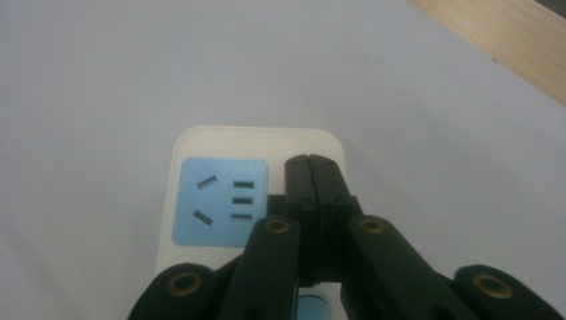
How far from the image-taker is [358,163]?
0.154 metres

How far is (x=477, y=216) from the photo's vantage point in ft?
0.485

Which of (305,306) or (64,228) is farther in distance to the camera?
(64,228)

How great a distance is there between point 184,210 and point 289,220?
0.182 feet

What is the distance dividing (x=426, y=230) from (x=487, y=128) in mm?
73

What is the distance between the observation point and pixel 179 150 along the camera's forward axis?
0.402 ft

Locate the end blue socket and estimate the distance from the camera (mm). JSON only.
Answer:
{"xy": [220, 200], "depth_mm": 115}

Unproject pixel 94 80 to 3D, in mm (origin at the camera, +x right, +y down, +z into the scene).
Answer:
(-106, -45, 162)

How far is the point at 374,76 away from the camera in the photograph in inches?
6.78

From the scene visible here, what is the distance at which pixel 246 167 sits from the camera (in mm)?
121

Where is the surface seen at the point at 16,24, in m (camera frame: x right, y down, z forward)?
(-0.157, -0.080, 0.170)

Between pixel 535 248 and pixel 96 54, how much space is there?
0.848ft

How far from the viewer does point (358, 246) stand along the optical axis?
66 mm

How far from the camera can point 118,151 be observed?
0.150 meters

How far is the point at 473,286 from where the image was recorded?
0.054 metres

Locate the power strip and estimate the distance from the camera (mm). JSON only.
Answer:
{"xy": [200, 143], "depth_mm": 124}

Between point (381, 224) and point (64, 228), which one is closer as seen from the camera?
point (381, 224)

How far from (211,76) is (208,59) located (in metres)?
0.012
